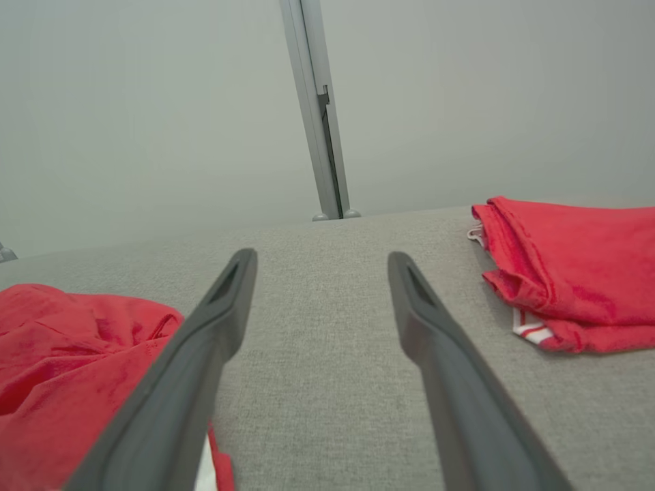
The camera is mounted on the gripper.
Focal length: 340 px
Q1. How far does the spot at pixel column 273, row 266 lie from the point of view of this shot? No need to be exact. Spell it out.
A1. fourteen inches

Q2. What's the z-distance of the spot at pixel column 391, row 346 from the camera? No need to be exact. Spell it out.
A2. nine inches

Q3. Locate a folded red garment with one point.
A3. column 615, row 266

